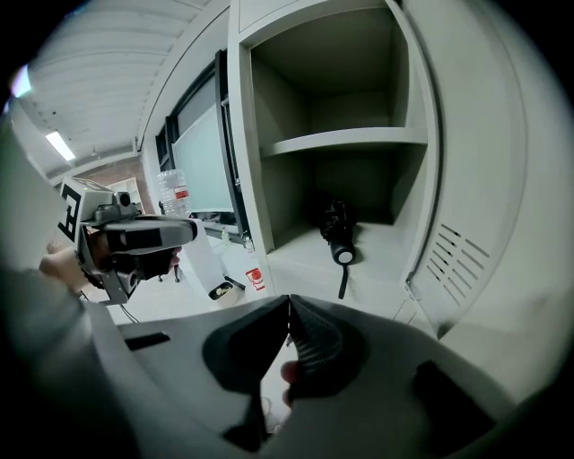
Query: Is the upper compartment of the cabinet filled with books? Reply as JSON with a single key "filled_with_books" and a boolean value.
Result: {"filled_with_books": false}
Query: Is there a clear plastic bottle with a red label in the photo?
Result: Yes, there is.
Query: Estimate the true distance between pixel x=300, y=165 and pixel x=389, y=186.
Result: 32.5 cm
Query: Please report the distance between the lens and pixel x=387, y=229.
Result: 31.3 cm
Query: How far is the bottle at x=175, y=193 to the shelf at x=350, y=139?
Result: 128.9 cm
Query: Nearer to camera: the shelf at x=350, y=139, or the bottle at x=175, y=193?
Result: the shelf
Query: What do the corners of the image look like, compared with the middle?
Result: Dark, nearly black
